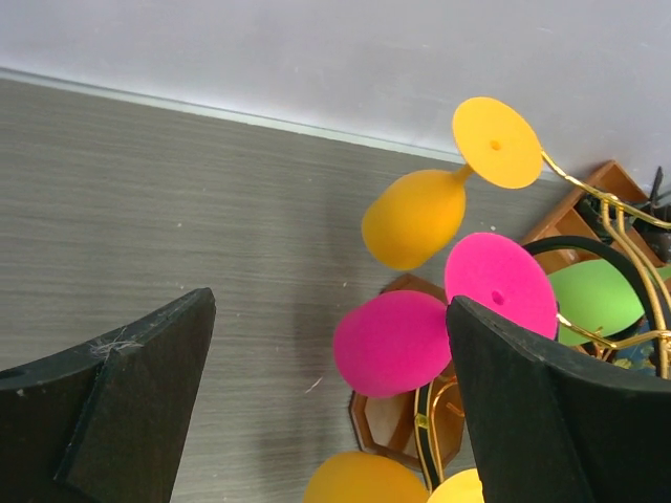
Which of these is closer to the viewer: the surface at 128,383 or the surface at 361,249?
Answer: the surface at 128,383
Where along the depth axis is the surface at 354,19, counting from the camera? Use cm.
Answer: about 43.2cm
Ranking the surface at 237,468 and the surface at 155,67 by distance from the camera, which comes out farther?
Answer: the surface at 155,67
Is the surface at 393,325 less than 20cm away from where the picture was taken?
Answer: no
